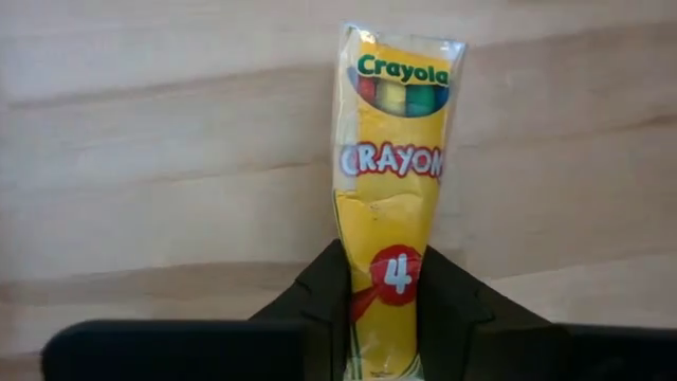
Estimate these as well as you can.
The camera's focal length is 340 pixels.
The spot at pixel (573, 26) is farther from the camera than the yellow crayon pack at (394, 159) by 40 millimeters.
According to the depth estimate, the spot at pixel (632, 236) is 127 millimeters from the camera.
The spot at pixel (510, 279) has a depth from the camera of 123 millimeters.
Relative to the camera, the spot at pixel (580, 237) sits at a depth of 124 millimeters.
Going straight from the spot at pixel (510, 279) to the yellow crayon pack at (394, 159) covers 77 millimeters.
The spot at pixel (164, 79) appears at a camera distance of 108 millimeters.
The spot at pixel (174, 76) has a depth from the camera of 108 millimeters.
